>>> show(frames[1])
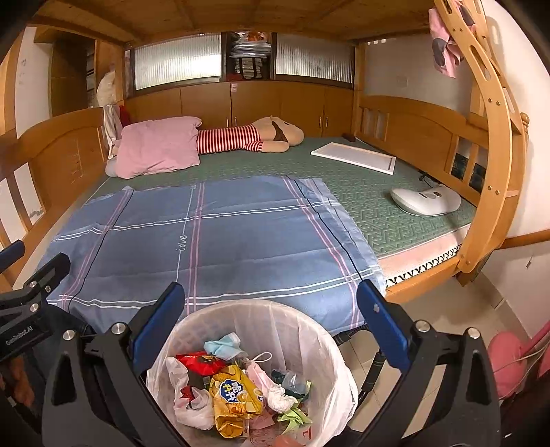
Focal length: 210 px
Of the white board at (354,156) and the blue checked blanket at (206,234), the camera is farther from the white board.
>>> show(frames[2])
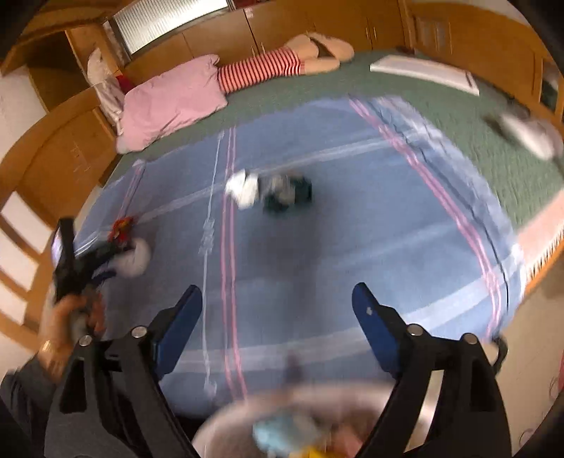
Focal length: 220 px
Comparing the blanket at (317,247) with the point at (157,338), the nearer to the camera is the point at (157,338).
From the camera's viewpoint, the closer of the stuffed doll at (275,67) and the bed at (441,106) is the bed.
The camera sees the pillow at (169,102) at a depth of seventy-two centimetres.
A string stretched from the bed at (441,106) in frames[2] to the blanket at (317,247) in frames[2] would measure fifty-nine centimetres.
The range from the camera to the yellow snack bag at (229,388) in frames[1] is twenty-four centimetres.
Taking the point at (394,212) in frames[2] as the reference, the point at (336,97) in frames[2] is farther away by twenty-seven centimetres.
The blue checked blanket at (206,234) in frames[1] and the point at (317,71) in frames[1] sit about one hundred sixty-four centimetres from each other.
